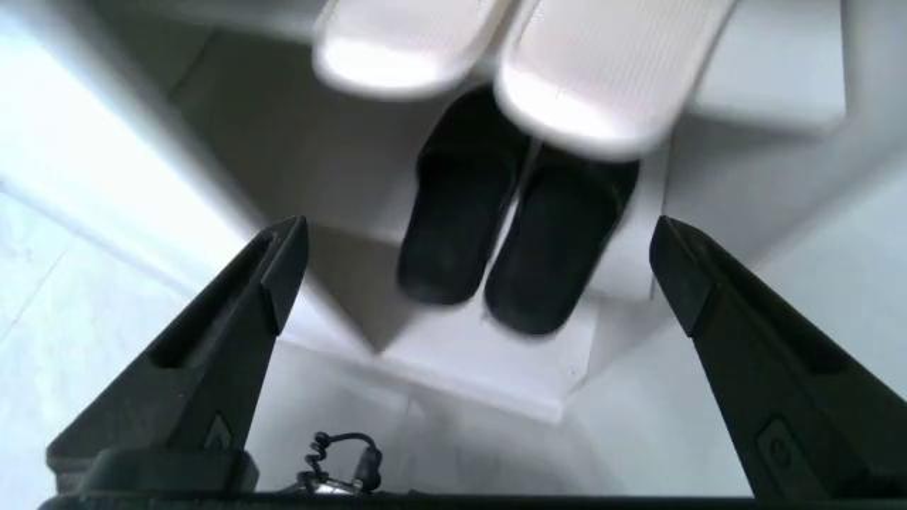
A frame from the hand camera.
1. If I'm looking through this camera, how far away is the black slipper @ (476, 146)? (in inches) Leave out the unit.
17.1
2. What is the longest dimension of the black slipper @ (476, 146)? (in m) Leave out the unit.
0.209
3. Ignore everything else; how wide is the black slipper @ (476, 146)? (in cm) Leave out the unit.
8.5
